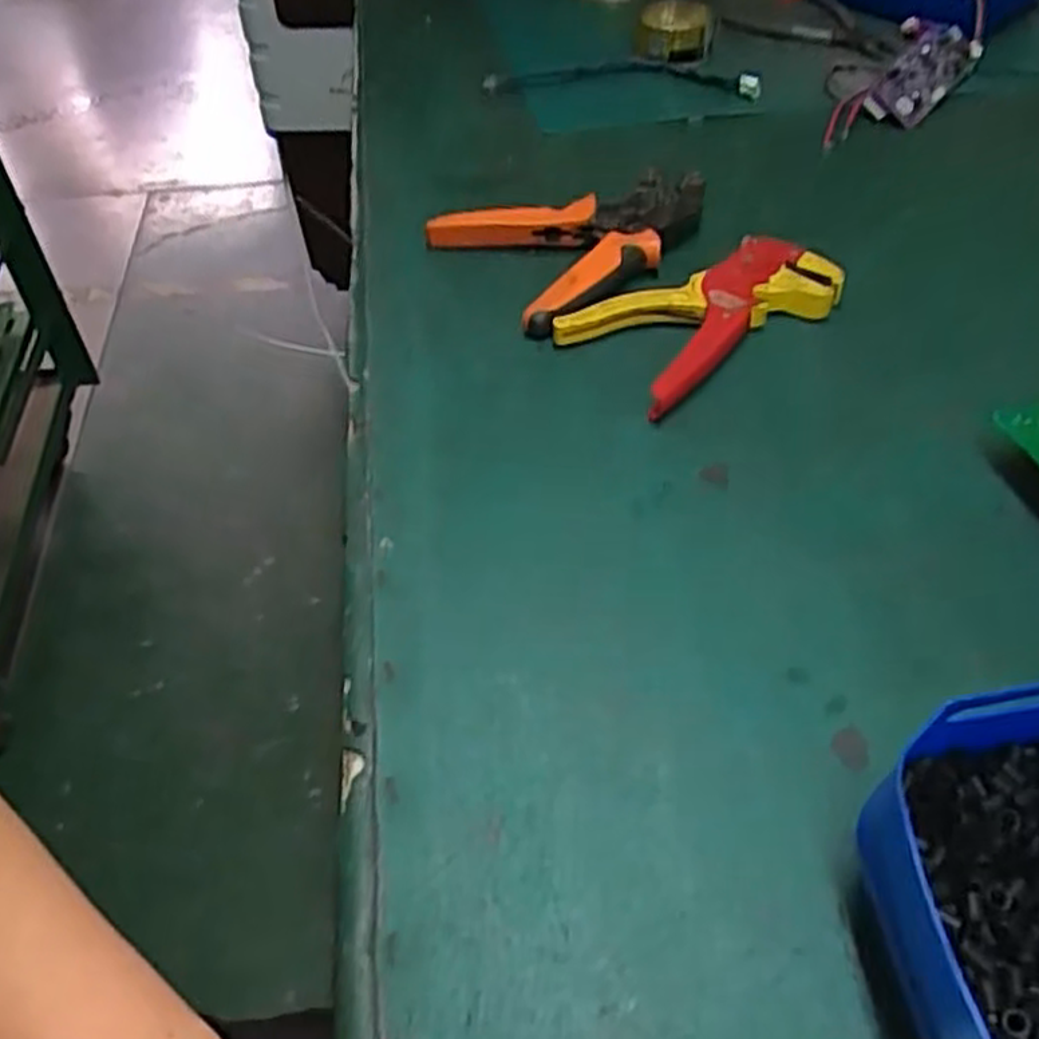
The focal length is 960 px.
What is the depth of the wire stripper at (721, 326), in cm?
56.2
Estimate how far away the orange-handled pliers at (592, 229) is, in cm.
62.2
